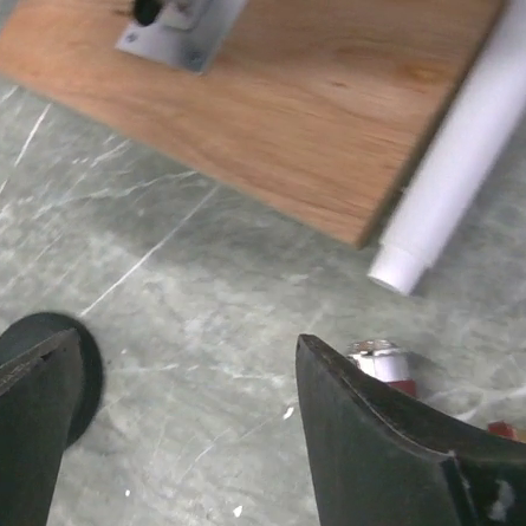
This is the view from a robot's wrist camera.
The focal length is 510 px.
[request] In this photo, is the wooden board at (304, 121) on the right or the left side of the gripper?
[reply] Right
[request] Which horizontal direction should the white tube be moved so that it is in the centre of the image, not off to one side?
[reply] Left
